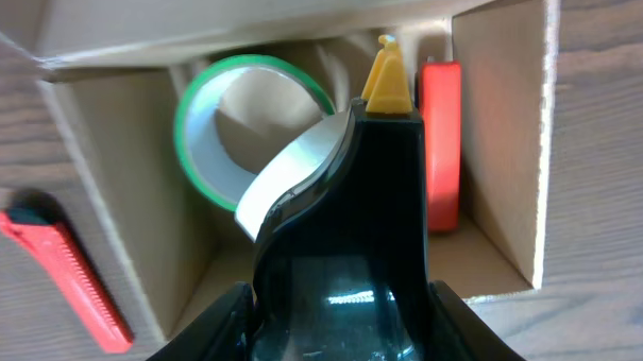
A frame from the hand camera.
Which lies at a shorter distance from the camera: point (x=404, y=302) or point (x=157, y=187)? Point (x=404, y=302), by the look of it.
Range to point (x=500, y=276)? 17.7 cm, roughly.
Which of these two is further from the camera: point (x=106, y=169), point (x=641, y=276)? Point (x=641, y=276) is the farther one.
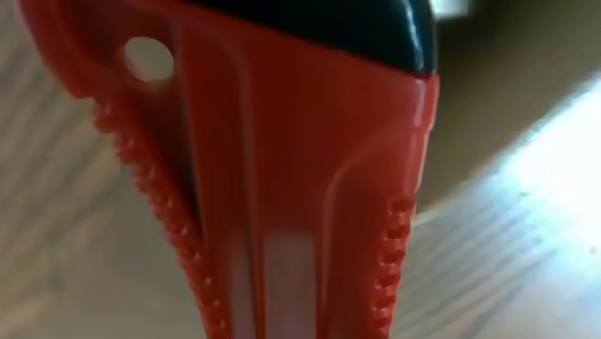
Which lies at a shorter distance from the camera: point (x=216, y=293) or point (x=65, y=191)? Point (x=216, y=293), by the look of it.
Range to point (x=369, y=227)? 6.6 cm, roughly.
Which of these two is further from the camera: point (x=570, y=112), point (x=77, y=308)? Point (x=77, y=308) is the farther one.
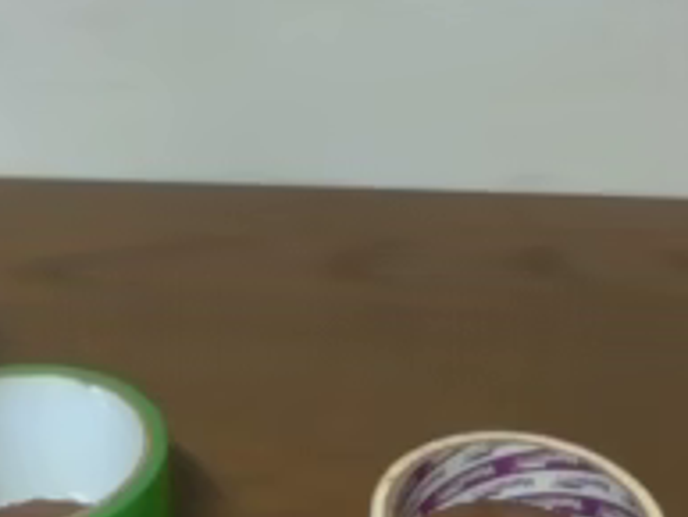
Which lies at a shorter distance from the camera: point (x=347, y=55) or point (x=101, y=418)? Point (x=101, y=418), by the look of it.
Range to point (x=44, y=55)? 59.8 cm, roughly.
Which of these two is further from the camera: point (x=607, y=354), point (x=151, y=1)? Point (x=151, y=1) is the farther one.
